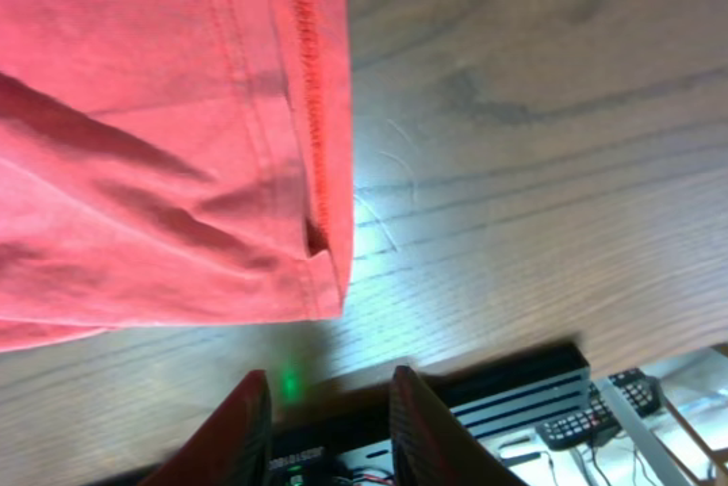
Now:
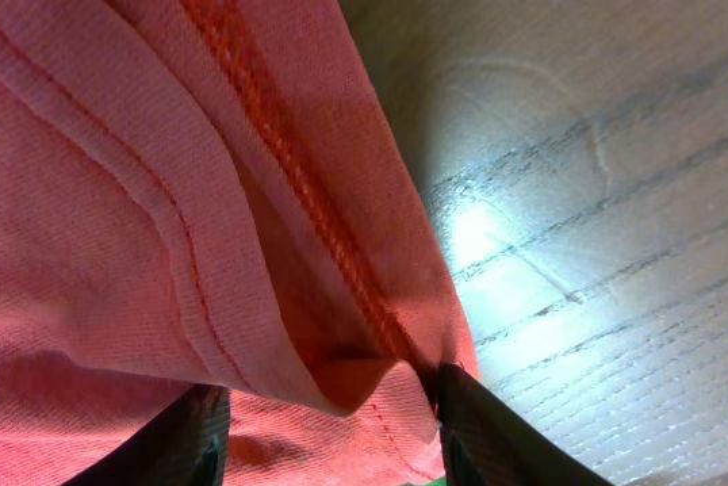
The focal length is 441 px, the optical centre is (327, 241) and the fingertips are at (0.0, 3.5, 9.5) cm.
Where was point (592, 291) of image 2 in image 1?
[402, 248]
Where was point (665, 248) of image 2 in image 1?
[430, 238]
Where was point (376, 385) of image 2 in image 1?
[316, 255]
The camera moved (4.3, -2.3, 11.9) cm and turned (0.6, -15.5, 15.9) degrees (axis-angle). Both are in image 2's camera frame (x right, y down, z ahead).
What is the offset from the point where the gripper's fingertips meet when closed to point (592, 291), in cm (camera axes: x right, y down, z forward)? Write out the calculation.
Same point in image 1: (402, 248)
Lens distortion: small
Corrected for the turn = (402, 248) rotated by (-0.6, 15.5, -15.9) degrees = (532, 213)
Disparity in y = 213 - 291 = -78 px
Pixels from centre = 213 - 241 = -28 px
Depth = (focal length * move down - pixels from centre * move ahead) / disparity = (441 * (-2.3) - (-28) * 11.9) / (-78) = (-1014.3 - (-333.2)) / (-78) = -681.1 / (-78) = 8.7 cm
Right of the camera = (x - centre x) * depth / focal length = (592 - 327) * 8.7 / 441 = 5.2 cm
Down from the camera = (y - centre y) * depth / focal length = (291 - 241) * 8.7 / 441 = 1.0 cm
From the fingertips = (right, down, depth) - fingertips = (5.2, 1.0, 8.7) - (0.0, 3.5, 9.5) = (5.2, -2.5, -0.8) cm
Is that point where the fingertips would close? no
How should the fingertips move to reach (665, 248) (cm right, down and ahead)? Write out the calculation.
Same point in image 1: (430, 238)
Lens distortion: small
Corrected for the turn = (430, 238) rotated by (-0.6, 15.5, -15.9) degrees = (561, 194)
Disparity in x = 561 - 665 = -104 px
Pixels from centre = 561 - 327 = 234 px
Depth = (focal length * move right - pixels from centre * move ahead) / disparity = (441 * 4.3 - 234 * 11.9) / (-104) = (1896.3 - 2784.6) / (-104) = -888.3 / (-104) = 8.5 cm
Right of the camera = (x - centre x) * depth / focal length = (665 - 327) * 8.5 / 441 = 6.5 cm
Down from the camera = (y - centre y) * depth / focal length = (248 - 241) * 8.5 / 441 = 0.1 cm
From the fingertips = (right, down, depth) - fingertips = (6.5, 0.1, 8.5) - (0.0, 3.5, 9.5) = (6.5, -3.4, -1.0) cm
Is that point where the fingertips would close? no
